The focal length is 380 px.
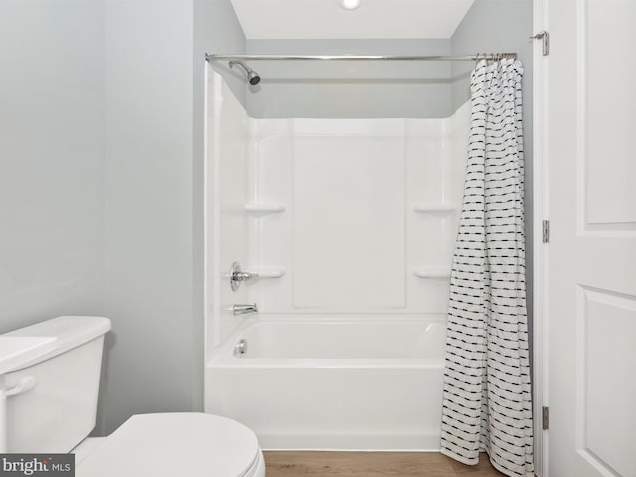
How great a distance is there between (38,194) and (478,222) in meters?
1.71

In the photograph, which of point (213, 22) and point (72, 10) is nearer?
point (72, 10)

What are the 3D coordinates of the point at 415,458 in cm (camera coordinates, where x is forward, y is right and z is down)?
(169, 43, 98)

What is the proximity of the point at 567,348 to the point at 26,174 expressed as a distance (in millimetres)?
2021

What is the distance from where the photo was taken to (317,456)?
1712 mm

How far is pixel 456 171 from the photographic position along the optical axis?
2.43 metres

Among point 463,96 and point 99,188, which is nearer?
point 99,188

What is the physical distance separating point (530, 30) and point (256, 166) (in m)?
1.67

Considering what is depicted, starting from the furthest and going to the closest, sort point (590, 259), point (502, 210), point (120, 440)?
point (502, 210) > point (590, 259) > point (120, 440)

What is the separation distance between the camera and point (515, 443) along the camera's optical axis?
1.57m

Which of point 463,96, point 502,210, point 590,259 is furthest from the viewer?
point 463,96

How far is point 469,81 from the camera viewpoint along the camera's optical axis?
2.38m

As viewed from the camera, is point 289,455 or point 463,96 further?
point 463,96

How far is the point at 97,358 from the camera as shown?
4.32 ft

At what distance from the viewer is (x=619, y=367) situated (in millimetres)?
1240

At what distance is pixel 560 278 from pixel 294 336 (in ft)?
5.08

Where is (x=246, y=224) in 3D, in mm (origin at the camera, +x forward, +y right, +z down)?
(2501, -468, -92)

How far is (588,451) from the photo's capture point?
1.38m

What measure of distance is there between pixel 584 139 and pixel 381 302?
149 cm

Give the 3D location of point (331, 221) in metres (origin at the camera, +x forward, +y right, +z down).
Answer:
(2.55, 0.09, -0.11)

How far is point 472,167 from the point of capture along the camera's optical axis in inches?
68.3

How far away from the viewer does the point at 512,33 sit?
1.82m

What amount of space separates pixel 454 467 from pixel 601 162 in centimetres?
135
